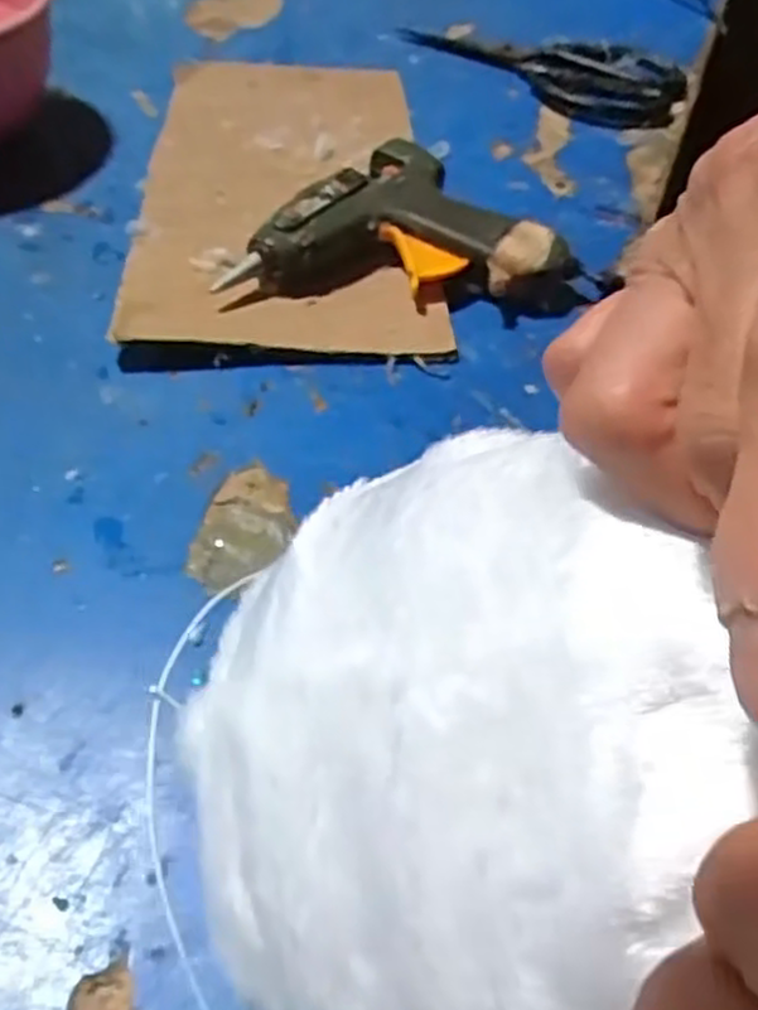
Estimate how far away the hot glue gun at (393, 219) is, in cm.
41.9
